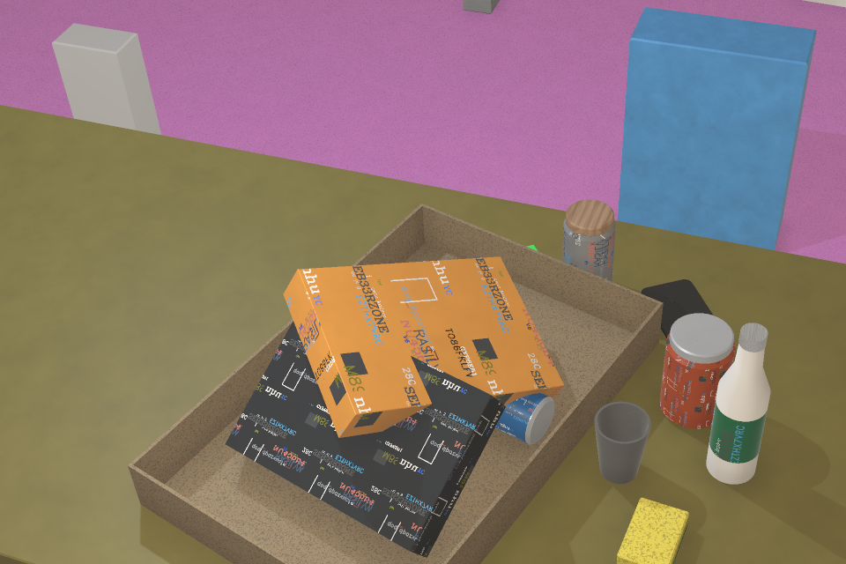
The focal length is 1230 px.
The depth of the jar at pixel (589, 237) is 5.5 ft.
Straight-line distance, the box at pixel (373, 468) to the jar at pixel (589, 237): 1.5 ft.
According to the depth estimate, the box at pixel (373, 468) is 4.7 ft from the camera.
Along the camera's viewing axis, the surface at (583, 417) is 5.1 ft out.
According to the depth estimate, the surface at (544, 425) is 5.1 ft from the camera.
